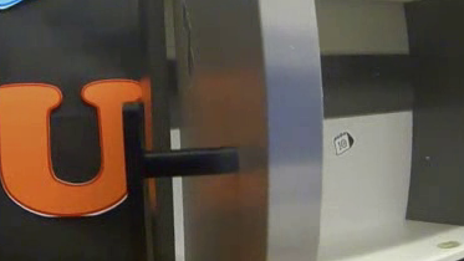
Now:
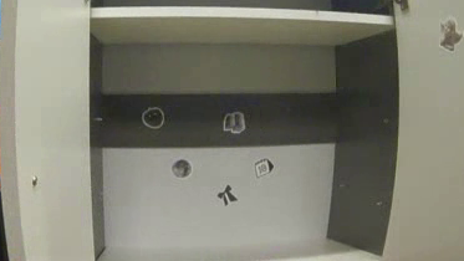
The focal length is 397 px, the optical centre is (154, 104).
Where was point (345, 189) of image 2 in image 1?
[431, 162]
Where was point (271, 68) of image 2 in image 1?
[345, 27]
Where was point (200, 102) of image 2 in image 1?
hidden
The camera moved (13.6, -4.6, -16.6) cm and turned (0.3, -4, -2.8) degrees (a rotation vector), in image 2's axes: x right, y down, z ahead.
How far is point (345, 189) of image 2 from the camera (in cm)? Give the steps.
Match in image 1: (431, 162)
Lens distortion: too large to triangulate
Depth by eye ≈ 66.1 cm
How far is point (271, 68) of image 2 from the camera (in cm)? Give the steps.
Match in image 1: (345, 27)
Lens distortion: too large to triangulate
Depth by eye ≈ 73.2 cm
